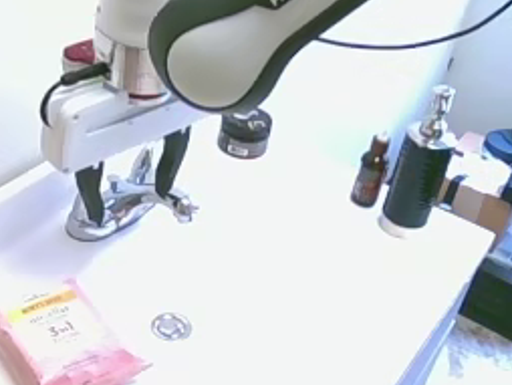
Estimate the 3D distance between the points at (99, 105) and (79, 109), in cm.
2.1
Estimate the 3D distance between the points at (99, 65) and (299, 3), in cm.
23.4
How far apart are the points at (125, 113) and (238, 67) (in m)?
0.206
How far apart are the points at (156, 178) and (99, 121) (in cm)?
15.9
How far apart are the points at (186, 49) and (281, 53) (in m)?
0.068
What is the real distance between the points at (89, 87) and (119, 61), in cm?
4.0
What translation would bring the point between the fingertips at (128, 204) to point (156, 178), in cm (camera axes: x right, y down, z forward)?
3.0, -3.1, 1.1
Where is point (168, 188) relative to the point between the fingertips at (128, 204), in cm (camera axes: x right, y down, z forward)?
4.4, -1.9, 0.9
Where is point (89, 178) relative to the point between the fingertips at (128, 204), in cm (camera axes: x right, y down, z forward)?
-2.8, -1.5, -8.7
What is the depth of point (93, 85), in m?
0.716
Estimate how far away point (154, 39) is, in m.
0.593
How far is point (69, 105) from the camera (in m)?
0.700
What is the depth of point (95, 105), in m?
0.714
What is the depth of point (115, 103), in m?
0.729
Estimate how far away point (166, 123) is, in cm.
79.5
